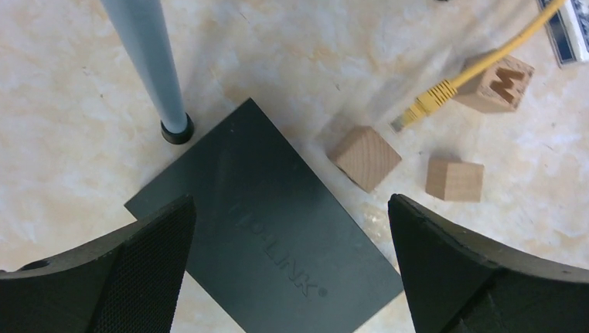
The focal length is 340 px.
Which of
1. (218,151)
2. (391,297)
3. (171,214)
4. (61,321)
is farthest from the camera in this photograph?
(391,297)

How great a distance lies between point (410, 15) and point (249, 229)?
176mm

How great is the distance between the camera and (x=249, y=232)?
0.205 m

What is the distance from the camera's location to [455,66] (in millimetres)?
229

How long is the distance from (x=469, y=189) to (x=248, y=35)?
17.3 centimetres

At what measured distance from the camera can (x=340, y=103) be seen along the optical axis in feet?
0.738

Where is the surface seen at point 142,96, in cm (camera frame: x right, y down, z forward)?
(-9.8, -4.5, 21.3)

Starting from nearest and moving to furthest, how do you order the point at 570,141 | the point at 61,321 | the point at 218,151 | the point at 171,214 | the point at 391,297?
the point at 61,321
the point at 171,214
the point at 218,151
the point at 391,297
the point at 570,141

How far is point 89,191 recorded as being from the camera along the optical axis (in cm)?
21.8

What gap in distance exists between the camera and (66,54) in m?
0.205

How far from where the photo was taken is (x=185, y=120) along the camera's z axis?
190 millimetres

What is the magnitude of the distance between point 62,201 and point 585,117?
14.59 inches

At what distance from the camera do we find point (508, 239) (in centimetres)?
24.9

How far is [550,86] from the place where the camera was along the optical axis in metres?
0.237

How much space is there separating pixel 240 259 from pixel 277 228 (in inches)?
1.19

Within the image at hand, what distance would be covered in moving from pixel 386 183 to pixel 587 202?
0.519 feet

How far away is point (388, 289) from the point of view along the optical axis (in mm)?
219

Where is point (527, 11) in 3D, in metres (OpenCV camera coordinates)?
(0.162, -0.107, 0.228)

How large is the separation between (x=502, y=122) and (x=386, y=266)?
0.133 m

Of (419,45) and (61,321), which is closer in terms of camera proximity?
(61,321)

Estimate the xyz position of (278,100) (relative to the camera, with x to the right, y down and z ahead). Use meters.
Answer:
(-0.011, -0.044, 0.221)

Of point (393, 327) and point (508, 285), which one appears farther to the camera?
point (393, 327)
